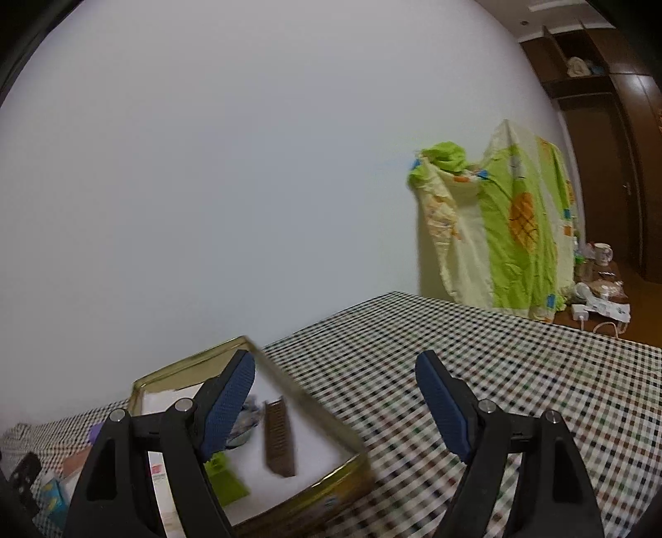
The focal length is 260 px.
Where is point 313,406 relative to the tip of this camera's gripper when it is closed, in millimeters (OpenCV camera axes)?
(-18, 64, 68)

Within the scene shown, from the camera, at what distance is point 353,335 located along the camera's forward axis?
0.398 meters

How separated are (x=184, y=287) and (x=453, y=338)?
1.348 ft

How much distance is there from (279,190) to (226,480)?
0.419m

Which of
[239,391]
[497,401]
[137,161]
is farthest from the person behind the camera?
[137,161]

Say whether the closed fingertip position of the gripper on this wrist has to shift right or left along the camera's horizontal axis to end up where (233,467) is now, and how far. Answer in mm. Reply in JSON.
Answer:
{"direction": "left", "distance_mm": 90}

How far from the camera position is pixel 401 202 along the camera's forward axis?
0.537 meters

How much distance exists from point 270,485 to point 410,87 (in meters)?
0.818

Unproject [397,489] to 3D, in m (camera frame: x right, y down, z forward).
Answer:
(0.046, 0.146, 0.136)

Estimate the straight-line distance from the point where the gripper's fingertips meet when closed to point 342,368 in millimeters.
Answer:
201

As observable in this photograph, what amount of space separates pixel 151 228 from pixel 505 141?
30.52 inches

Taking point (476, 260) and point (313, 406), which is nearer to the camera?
point (313, 406)

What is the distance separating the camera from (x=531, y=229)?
46.4 cm

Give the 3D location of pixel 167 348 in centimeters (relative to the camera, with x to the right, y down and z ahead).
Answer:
(-27.9, 10.5, 35.6)

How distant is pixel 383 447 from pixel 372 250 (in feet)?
1.312

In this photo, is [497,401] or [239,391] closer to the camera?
[239,391]

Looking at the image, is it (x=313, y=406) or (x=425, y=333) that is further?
(x=425, y=333)

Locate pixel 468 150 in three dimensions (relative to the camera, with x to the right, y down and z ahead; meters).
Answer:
(0.429, -0.431, 0.641)

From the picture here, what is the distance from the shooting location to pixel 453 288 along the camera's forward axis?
1.650 ft

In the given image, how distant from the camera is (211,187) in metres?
0.358

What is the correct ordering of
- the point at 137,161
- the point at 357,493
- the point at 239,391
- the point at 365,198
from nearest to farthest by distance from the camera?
the point at 239,391
the point at 357,493
the point at 137,161
the point at 365,198

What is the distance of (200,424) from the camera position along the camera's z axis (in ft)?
0.207

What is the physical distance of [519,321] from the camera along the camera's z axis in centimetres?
28.9

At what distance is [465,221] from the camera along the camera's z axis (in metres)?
0.537

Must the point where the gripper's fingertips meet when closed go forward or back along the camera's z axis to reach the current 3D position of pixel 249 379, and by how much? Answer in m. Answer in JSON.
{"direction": "back", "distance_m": 0.032}

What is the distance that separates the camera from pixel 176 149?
31.6cm

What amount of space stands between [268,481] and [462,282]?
50.2 centimetres
